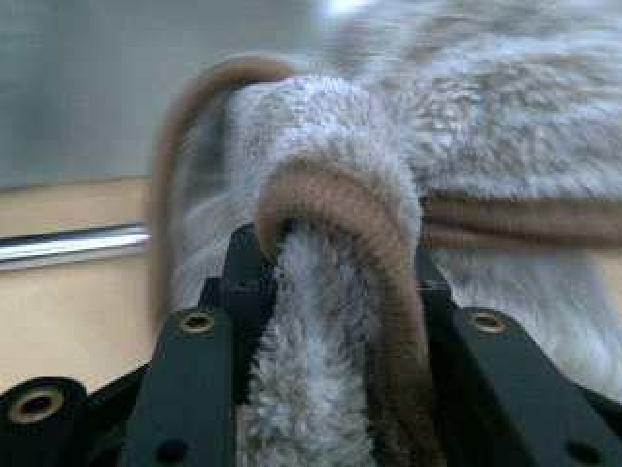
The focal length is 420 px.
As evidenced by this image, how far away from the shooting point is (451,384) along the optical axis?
7.1 centimetres

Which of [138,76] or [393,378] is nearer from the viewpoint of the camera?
[393,378]

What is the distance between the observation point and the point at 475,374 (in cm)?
6.2

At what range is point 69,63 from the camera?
19.3 centimetres

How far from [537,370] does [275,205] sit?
4.8 centimetres

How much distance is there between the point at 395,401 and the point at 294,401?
1.7 cm

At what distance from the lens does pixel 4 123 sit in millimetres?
168

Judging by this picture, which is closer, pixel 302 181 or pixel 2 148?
pixel 302 181

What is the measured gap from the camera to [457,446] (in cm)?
6.5

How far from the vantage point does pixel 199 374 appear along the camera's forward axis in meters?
0.060

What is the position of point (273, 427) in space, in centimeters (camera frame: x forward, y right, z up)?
(6.7, -0.6, -3.1)

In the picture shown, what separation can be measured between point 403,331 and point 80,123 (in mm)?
165

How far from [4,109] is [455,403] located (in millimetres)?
203

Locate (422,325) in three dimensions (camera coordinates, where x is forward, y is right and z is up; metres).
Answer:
(0.072, 0.019, -0.015)

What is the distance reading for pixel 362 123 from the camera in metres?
0.080

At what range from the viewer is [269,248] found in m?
0.082

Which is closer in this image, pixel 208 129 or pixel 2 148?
pixel 208 129
